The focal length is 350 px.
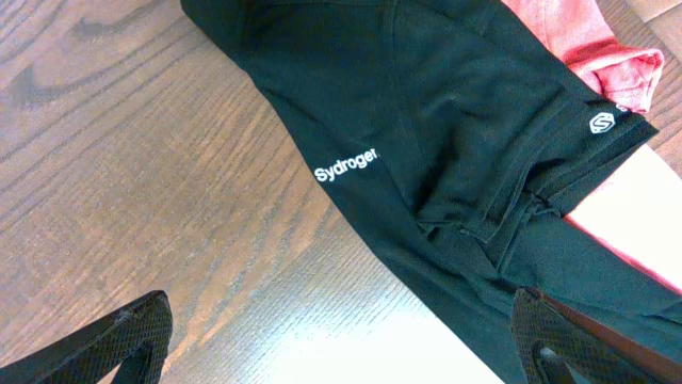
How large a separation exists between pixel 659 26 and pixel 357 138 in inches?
11.73

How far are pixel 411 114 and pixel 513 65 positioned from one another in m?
0.093

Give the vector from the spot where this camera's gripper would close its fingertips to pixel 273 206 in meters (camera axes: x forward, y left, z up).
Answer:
(0.215, 0.057, 0.021)

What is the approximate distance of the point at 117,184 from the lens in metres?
0.307

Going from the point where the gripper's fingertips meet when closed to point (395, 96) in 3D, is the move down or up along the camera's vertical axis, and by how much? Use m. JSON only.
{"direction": "up", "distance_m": 0.116}

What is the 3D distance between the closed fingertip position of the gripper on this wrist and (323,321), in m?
0.231

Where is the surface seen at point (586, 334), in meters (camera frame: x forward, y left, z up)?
(0.067, -0.048, -0.028)

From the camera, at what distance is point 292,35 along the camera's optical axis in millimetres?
298

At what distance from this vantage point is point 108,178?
0.306 metres

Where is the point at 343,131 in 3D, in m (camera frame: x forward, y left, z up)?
(0.302, -0.005, 0.051)

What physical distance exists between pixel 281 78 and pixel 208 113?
0.074m

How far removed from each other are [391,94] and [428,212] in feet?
0.348

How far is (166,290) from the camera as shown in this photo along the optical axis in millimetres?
307

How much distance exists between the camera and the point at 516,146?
0.289m

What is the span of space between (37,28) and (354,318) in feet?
1.252

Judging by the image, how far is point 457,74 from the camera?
294 mm

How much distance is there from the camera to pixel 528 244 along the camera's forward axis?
0.953 ft

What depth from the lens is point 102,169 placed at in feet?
1.005

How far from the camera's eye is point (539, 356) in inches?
3.17

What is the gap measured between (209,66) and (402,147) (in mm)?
187

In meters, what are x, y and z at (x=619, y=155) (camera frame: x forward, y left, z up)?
(0.293, -0.241, 0.030)

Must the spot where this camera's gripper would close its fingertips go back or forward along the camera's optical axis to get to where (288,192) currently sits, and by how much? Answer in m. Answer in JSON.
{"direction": "forward", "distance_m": 0.215}
